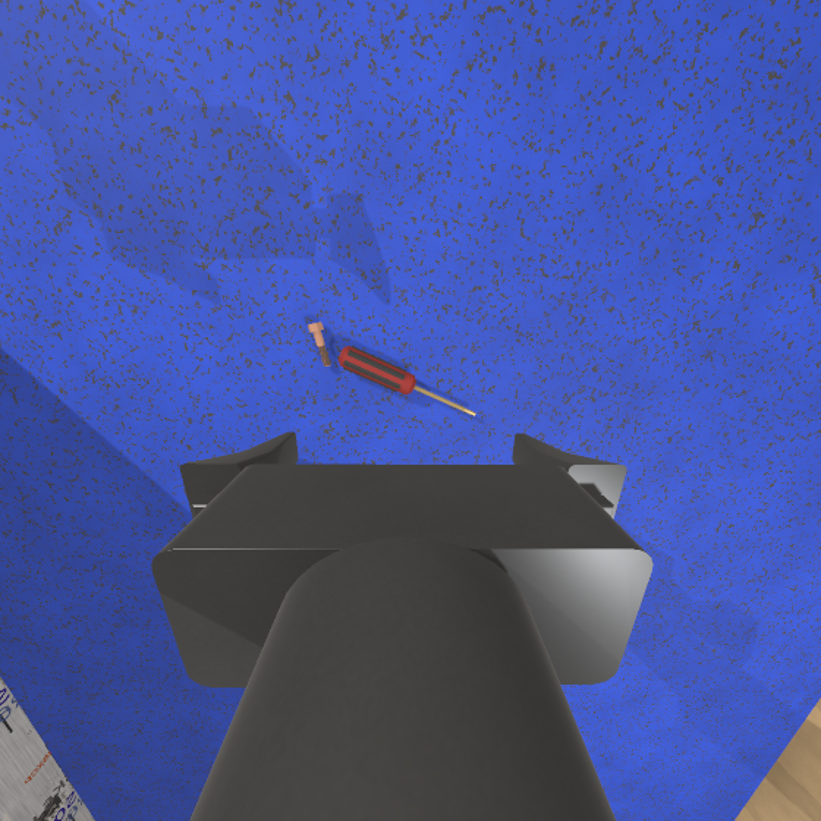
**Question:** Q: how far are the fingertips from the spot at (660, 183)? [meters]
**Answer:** 0.241m

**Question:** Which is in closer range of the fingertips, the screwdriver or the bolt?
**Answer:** The screwdriver

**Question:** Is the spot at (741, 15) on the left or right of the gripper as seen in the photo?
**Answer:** Right

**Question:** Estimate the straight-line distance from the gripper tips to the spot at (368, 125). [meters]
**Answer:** 0.197m

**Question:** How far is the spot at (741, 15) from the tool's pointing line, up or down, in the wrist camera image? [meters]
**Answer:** Up: 0.219m

